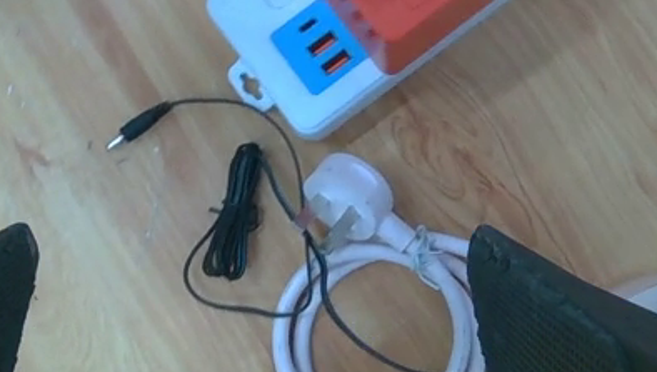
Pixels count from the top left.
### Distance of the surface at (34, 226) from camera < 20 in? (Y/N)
Y

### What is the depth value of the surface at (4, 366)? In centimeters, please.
12.9 cm

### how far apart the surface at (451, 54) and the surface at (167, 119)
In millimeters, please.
136 mm

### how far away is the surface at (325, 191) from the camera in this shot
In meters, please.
0.303 m

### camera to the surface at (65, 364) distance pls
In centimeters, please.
33.4 cm

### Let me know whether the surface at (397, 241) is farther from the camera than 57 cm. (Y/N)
N

